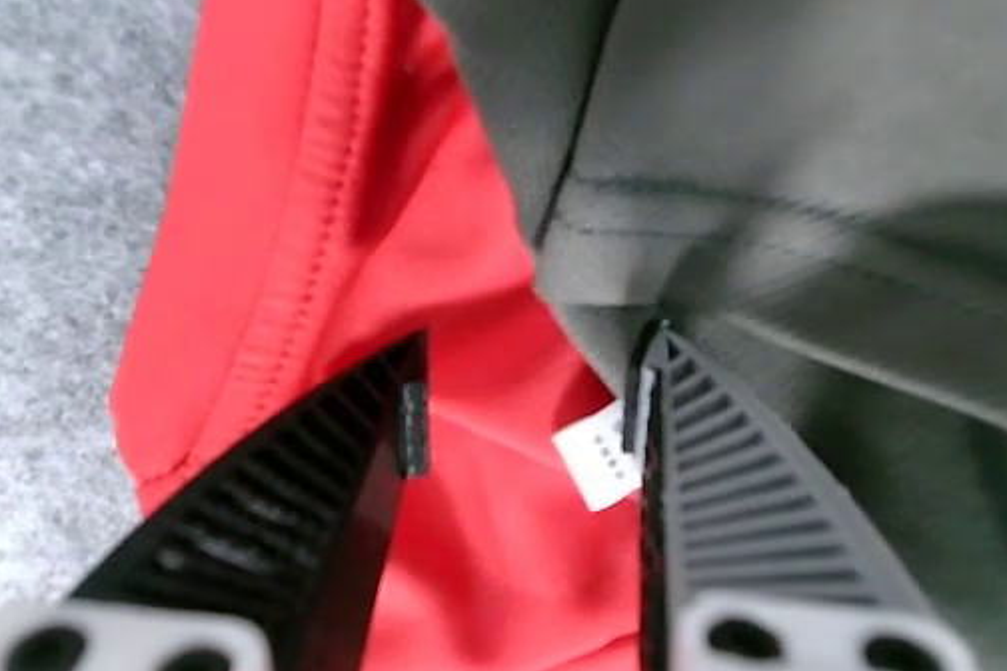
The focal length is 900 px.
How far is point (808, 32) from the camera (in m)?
0.115
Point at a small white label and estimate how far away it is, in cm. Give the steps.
Position in the image: (596, 460)
Edges: (585, 418), (627, 498)
Span in the image = √((627 - 585)² + (498 - 418)²) = 90 px
Physical span ≈ 1.5 cm
Distance from the camera = focal length · physical span / span in the image = 900 · 1.5 / 90 = 15.0 cm
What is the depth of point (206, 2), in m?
0.124
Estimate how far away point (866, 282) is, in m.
0.125
